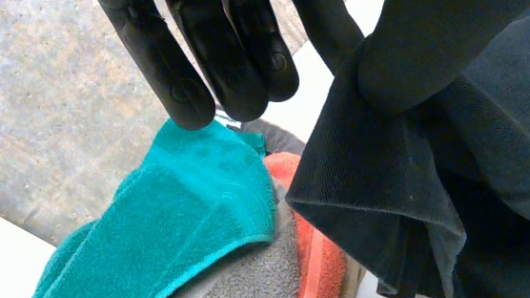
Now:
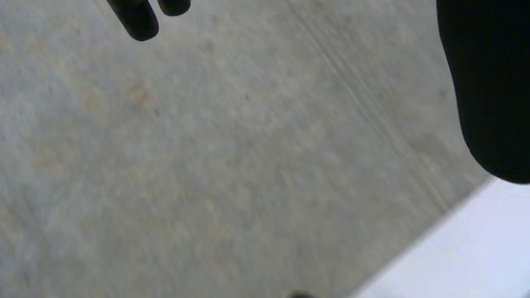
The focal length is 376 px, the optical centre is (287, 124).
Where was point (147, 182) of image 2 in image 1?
[40, 38]
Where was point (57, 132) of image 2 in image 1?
out of view
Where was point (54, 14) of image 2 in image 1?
out of view
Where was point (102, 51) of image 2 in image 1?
out of view
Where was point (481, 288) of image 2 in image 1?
[317, 80]
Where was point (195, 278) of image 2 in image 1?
[105, 116]
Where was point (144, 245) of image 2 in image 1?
[52, 94]
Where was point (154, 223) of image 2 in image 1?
[57, 74]
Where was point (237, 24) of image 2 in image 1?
out of view
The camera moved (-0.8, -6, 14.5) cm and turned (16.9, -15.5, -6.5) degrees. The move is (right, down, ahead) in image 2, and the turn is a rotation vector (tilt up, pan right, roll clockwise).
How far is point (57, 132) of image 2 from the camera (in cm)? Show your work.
In image 1: out of view, so can't triangulate
Depth ≈ 49.3 cm
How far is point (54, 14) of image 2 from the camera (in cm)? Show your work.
In image 1: out of view, so can't triangulate
Depth ≈ 49.3 cm
